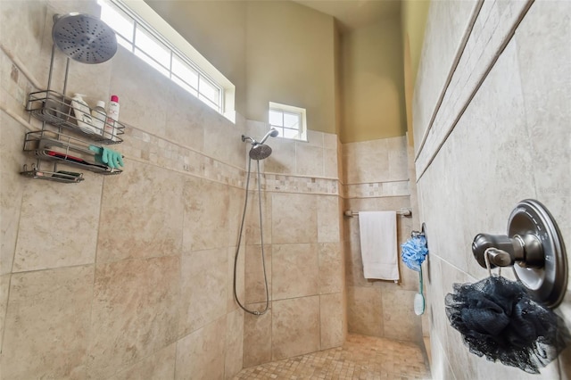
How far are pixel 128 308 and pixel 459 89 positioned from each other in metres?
1.65

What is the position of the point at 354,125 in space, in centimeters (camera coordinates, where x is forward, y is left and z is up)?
(301, -82, 77)

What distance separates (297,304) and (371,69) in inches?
108

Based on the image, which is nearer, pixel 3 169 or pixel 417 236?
pixel 3 169

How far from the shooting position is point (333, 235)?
99.7 inches

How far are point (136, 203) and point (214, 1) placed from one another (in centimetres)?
174

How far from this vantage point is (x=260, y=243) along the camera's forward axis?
7.45 ft

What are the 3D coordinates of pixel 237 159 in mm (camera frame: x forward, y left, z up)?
(2176, 412, 265)

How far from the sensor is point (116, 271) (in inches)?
46.1

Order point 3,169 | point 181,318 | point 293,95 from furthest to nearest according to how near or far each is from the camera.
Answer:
1. point 293,95
2. point 181,318
3. point 3,169

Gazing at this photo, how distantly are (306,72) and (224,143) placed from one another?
4.35ft

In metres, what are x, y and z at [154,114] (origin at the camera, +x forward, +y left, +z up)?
(1.42, 0.74, 0.43)

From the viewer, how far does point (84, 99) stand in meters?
1.08

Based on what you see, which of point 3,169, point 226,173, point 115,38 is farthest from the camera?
point 226,173

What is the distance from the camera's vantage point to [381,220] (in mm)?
2697

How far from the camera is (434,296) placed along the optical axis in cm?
153

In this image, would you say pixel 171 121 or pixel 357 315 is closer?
pixel 171 121

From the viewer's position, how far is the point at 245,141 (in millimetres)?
2268

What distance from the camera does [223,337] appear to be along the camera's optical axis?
188 cm

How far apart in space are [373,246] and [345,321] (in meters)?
0.84

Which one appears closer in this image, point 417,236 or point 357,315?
point 417,236

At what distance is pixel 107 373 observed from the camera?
110cm

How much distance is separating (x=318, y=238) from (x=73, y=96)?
2065mm
